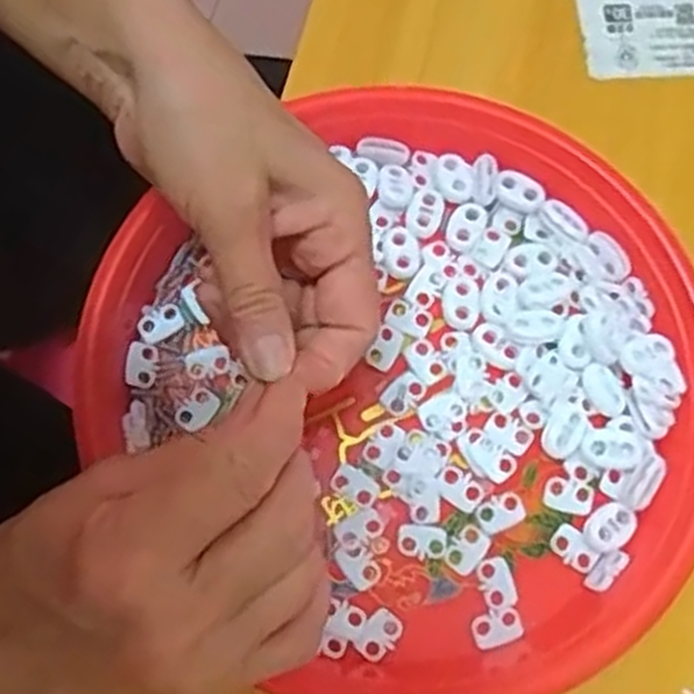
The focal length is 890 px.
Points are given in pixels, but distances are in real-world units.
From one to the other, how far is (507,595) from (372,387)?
0.094 m

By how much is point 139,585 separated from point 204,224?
0.365 ft

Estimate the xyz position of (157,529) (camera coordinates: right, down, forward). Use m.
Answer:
(-0.049, 0.047, 0.228)

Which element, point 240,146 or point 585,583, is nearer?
point 240,146

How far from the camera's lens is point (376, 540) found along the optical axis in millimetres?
345

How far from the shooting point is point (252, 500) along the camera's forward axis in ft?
0.804

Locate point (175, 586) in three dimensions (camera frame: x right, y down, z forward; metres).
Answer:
(-0.045, 0.062, 0.230)

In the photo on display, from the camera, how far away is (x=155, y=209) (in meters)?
0.345

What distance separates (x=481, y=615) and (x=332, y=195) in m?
0.169

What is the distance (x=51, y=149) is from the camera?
1.876ft

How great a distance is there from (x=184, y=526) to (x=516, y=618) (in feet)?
0.528

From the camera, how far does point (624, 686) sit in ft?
1.123

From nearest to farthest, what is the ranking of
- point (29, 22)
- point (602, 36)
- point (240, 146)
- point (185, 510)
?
1. point (185, 510)
2. point (240, 146)
3. point (29, 22)
4. point (602, 36)

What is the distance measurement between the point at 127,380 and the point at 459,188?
16.0 cm

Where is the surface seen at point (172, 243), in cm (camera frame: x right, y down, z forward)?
(-7.2, -4.3, 36.4)

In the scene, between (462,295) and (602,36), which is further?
(602,36)

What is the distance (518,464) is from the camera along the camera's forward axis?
355mm

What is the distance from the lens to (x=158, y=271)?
36.2cm

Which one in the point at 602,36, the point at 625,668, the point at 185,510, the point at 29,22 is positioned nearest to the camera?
the point at 185,510

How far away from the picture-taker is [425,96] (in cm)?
37.8

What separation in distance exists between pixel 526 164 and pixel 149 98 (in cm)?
17.1

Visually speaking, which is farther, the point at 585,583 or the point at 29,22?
the point at 585,583

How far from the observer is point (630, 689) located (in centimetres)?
34.3
